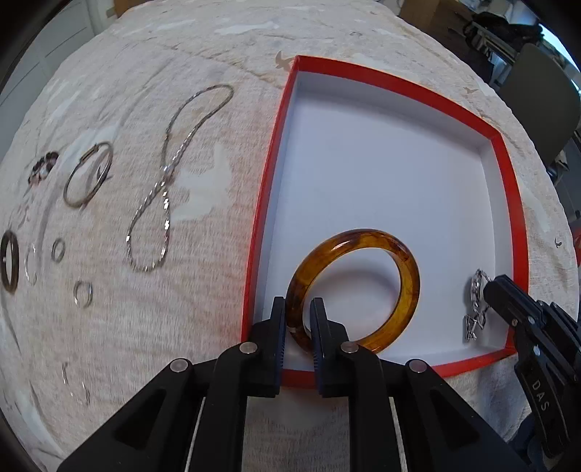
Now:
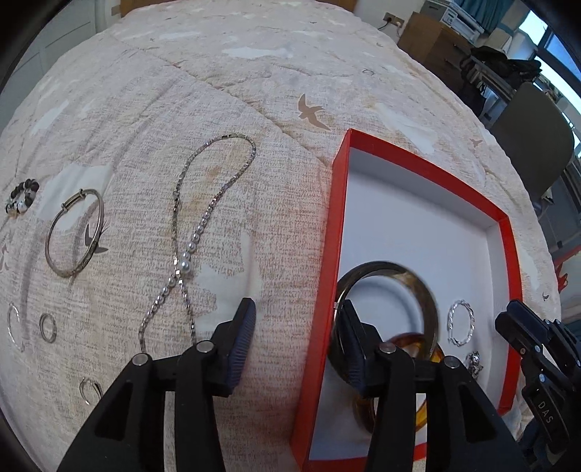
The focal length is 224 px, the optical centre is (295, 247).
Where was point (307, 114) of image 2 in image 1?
[282, 65]
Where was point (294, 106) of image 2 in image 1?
[272, 60]
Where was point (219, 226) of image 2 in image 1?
[198, 143]
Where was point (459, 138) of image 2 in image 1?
[449, 84]
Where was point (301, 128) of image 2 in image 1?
[276, 74]
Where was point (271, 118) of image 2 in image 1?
[250, 71]
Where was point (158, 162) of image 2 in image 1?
[156, 113]
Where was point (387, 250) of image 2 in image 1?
[354, 156]
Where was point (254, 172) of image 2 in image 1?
[231, 105]
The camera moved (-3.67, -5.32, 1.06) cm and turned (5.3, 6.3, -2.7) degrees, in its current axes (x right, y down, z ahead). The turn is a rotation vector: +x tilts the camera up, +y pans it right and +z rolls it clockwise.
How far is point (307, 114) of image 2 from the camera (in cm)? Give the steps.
Same point in image 1: (282, 65)
Lens distortion: too large to triangulate
Depth ≈ 18.4 cm
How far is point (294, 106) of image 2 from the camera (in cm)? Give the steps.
Same point in image 1: (272, 60)
Lens distortion: too large to triangulate
Depth ≈ 18.8 cm
